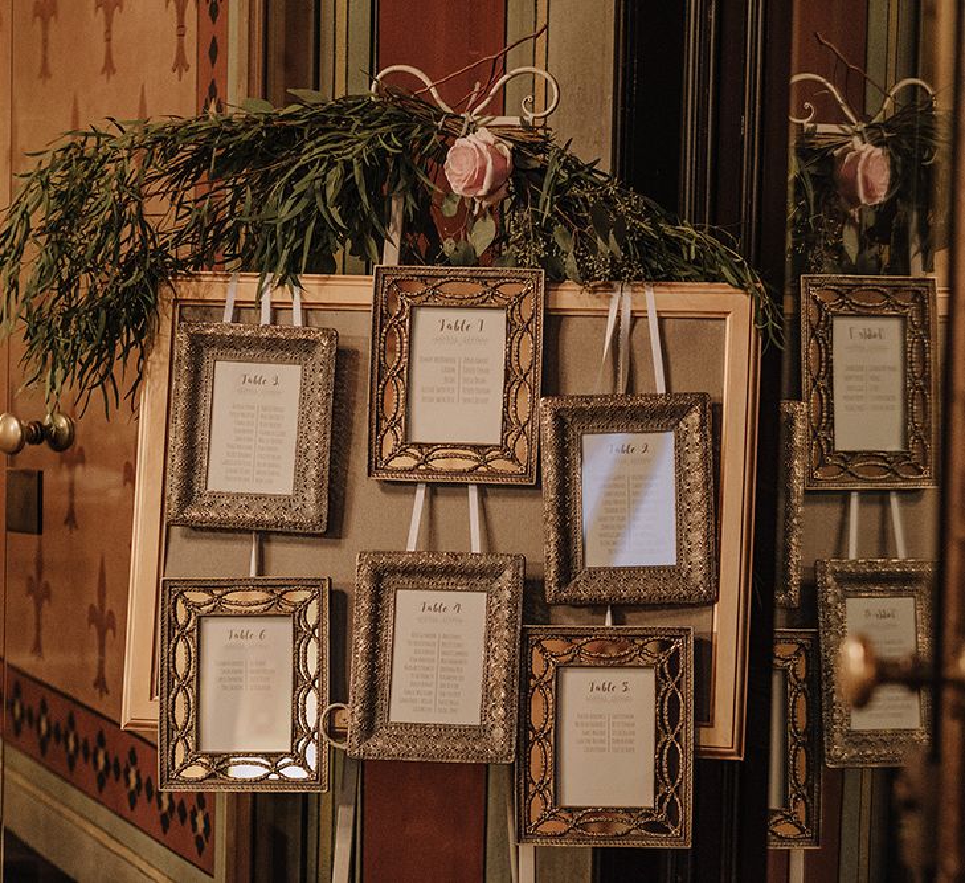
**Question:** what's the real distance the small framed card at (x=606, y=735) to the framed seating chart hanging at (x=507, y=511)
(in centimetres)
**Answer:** 29.7 centimetres.

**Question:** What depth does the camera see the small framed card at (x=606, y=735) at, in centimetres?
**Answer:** 229.1 centimetres.

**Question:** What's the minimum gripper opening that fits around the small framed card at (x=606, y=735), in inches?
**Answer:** 8.1 inches.

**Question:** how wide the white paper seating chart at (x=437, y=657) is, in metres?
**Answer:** 0.111 metres.

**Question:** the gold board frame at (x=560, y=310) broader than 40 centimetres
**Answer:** Yes.

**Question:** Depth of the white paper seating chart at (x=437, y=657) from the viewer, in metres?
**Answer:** 2.301 metres.

